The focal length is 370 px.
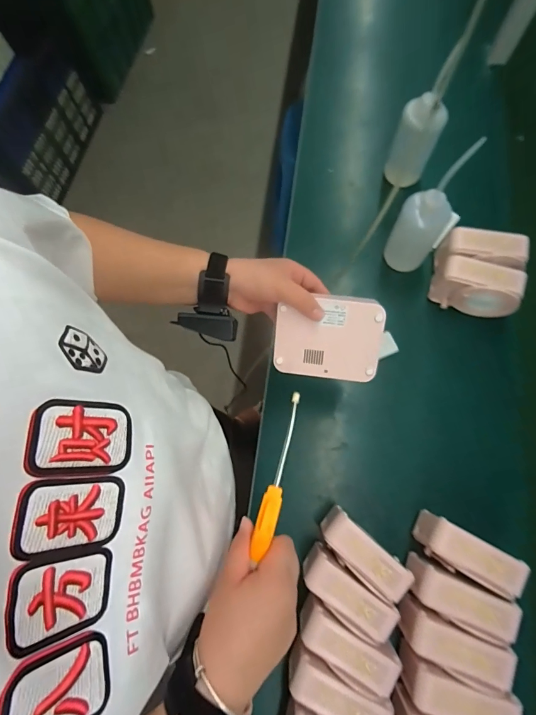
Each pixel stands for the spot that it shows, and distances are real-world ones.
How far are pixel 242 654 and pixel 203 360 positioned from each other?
93.7 cm

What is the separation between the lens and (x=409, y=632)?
1.589ft

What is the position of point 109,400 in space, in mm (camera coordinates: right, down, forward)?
(-96, 26, 221)

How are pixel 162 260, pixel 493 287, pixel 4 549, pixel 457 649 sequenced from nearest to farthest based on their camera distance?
pixel 4 549 < pixel 162 260 < pixel 457 649 < pixel 493 287

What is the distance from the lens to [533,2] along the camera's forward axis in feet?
2.29

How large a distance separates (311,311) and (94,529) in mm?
305

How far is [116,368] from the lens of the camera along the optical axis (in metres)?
0.24

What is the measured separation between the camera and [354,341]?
44.1 cm

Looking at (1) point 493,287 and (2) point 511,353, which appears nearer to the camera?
(1) point 493,287

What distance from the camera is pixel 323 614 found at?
1.581 feet

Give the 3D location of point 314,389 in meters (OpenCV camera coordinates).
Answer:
(0.091, 0.062, 0.717)

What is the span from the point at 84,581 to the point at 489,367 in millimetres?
696

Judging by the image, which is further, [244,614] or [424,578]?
[424,578]

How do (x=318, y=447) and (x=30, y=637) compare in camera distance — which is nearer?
(x=30, y=637)

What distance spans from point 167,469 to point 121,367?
7.9cm

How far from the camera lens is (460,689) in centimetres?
45.1

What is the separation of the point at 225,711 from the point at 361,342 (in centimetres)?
36.1

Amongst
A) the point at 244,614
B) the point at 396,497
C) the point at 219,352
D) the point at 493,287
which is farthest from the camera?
the point at 219,352

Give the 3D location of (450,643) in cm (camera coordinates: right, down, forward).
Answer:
(23.1, 36.2, 46.3)

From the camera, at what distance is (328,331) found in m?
0.44

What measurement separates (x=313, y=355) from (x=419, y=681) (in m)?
0.43

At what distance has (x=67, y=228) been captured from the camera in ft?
1.05

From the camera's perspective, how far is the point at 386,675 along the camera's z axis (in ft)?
1.49
